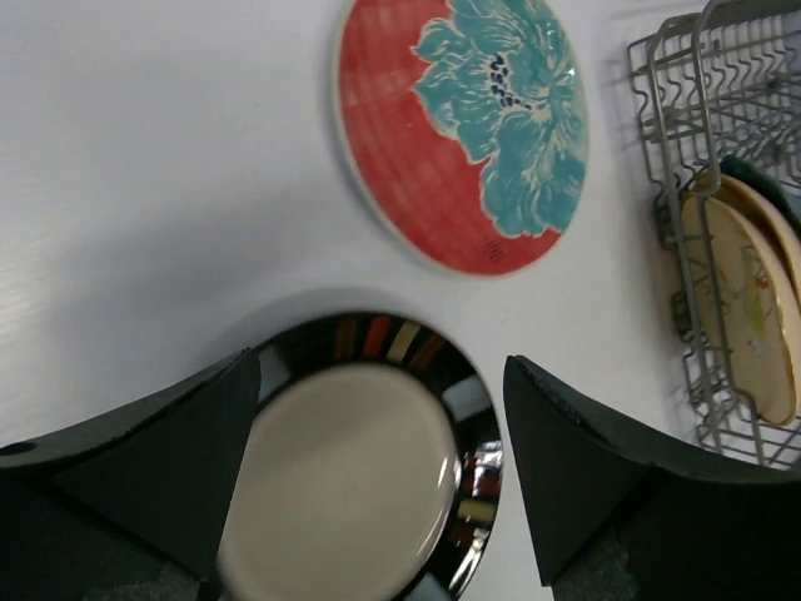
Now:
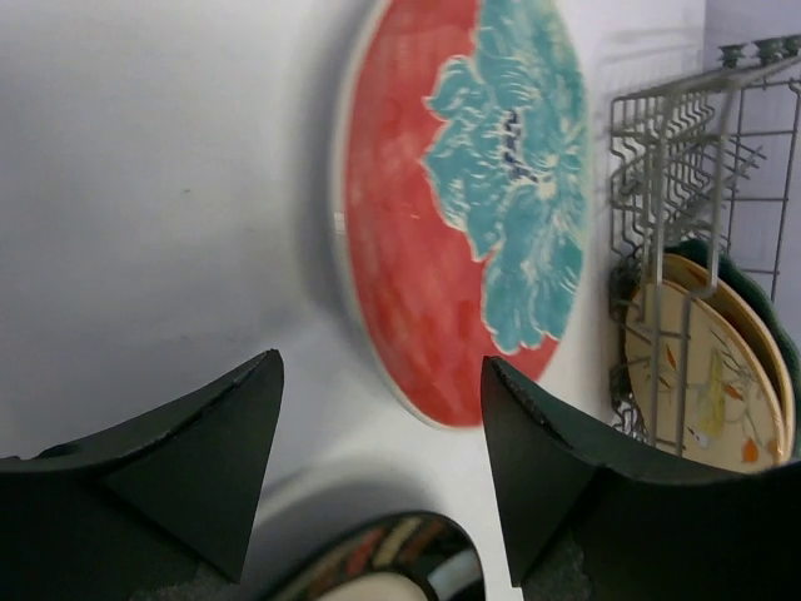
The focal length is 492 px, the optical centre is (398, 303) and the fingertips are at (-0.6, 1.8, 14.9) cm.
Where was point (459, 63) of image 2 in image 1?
[439, 23]
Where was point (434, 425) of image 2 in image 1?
[437, 264]
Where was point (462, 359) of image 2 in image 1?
[460, 229]
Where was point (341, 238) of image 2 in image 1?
[343, 134]
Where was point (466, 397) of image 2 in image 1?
[465, 253]
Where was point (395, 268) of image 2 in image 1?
[393, 158]
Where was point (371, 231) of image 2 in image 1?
[369, 130]
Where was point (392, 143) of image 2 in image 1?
[383, 76]
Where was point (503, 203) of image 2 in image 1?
[496, 123]
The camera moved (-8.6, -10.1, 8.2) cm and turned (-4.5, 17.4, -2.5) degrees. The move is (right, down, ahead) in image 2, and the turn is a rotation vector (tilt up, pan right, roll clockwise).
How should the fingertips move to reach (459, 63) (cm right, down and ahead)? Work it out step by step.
In image 1: (439, 23)
Lens distortion: small
With the camera's turn undone = (439, 23) rotated by (4.5, -17.4, 2.5) degrees = (300, -38)
Shift in x = 300 - 459 = -159 px
Pixels from centre = 300 - 398 = -98 px
Depth = (focal length × move right - pixels from centre × move ahead) / shift = (492 × (-8.6) - (-98) × 8.2) / (-159) = (-4231.2 - (-803.6)) / (-159) = -3427.6 / (-159) = 21.6 cm
Right of the camera ≈ 2.7 cm
Down from the camera ≈ -10.7 cm
From the fingertips = (right, down, depth) - fingertips = (2.7, -10.7, 21.6) - (-0.6, 1.8, 14.9) = (3.3, -12.5, 6.7) cm
Between the fingers? no
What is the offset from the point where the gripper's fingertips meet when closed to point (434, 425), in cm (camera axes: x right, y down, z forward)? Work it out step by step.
In image 1: (437, 264)
Lens distortion: small
With the camera's turn undone = (437, 264) rotated by (4.5, -17.4, 2.5) degrees = (288, 222)
Shift in y = 222 - 425 = -203 px
Pixels from centre = 222 - 303 = -81 px
Depth = (focal length × move down - pixels from centre × move ahead) / shift = (492 × (-10.1) - (-81) × 8.2) / (-203) = (-4969.2 - (-664.2)) / (-203) = -4305 / (-203) = 21.2 cm
Right of the camera = (x - centre x) × depth / focal length = (434 - 398) × 21.2 / 492 = 1.6 cm
Down from the camera = (y - centre y) × depth / focal length = (425 - 303) × 21.2 / 492 = 5.3 cm
From the fingertips = (right, down, depth) - fingertips = (1.6, 5.3, 21.2) - (-0.6, 1.8, 14.9) = (2.2, 3.5, 6.3) cm
Between the fingers? no
